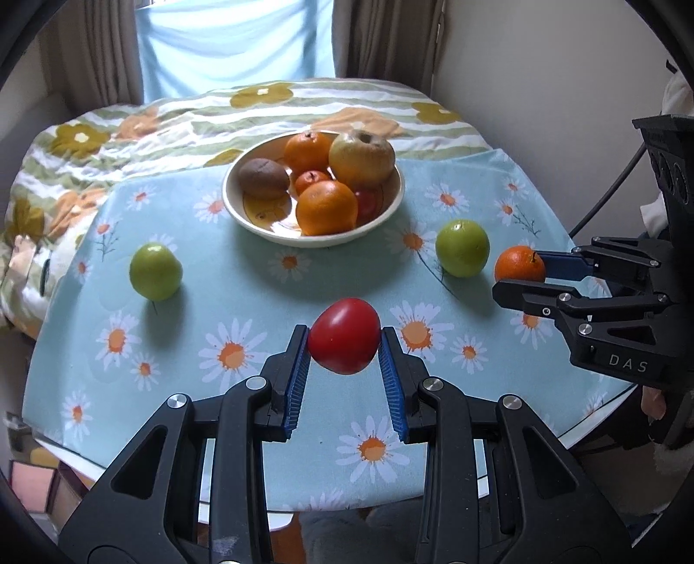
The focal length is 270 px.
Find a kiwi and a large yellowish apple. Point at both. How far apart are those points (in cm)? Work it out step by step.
Kiwi: at (264, 179), depth: about 25.8 cm
Large yellowish apple: at (362, 156), depth: about 25.0 cm
Difference across the image: about 10.2 cm
Depth difference = 25.8 - 25.0 = 0.8 cm
Distance = sqrt(difference across the image^2 + depth difference^2) = sqrt(10.2^2 + 0.8^2) = 10.2 cm
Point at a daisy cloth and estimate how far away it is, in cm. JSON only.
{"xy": [243, 277], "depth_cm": 23.4}
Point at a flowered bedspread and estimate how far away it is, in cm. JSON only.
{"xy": [303, 98], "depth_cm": 86.4}
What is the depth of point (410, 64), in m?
1.140
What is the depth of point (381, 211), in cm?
27.1
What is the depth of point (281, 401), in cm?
7.2
